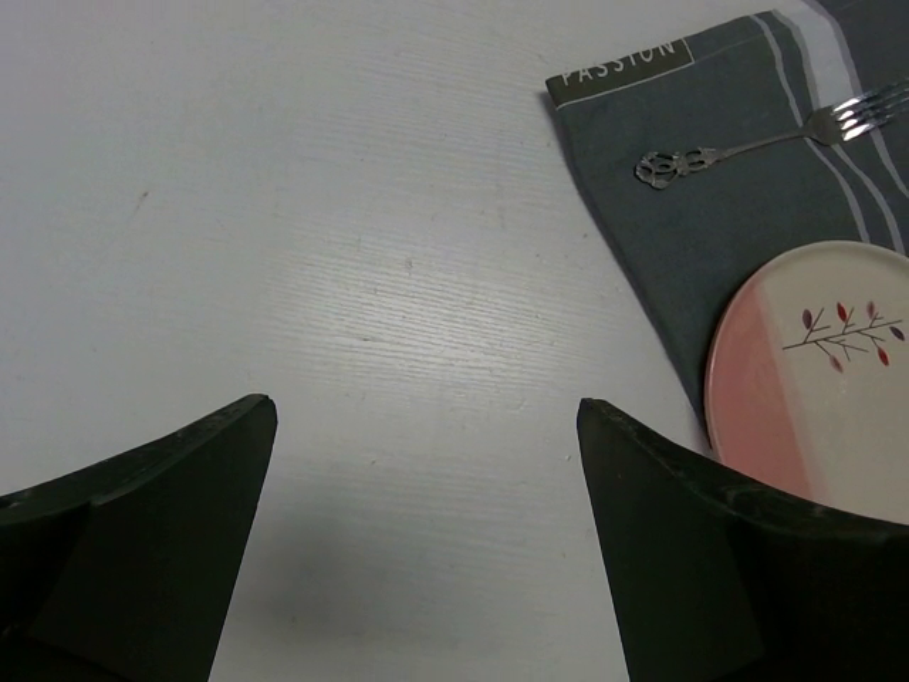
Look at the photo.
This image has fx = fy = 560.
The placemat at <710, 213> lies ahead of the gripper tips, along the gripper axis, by 21 cm.
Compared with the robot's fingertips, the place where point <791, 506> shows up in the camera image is lower.
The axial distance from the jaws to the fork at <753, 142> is 26 cm.
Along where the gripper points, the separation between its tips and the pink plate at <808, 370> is 13 cm.
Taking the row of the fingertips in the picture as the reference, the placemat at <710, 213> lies above it.
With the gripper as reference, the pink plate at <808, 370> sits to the right.
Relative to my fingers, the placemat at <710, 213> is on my right.
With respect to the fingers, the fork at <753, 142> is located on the right.
